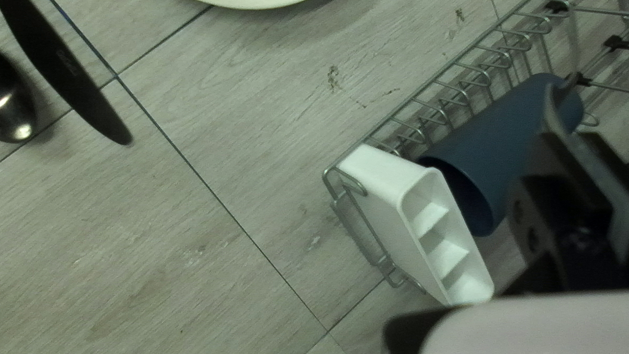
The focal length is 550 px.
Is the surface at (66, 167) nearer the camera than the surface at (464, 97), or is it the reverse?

the surface at (66, 167)

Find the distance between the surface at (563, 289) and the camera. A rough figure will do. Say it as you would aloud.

one hundred two millimetres

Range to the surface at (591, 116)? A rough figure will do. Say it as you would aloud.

six hundred twenty-eight millimetres

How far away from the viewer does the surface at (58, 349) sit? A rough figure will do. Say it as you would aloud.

four hundred nine millimetres

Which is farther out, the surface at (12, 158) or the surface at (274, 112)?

the surface at (274, 112)

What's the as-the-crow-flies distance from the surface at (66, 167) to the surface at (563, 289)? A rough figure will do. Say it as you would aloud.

three hundred forty-two millimetres

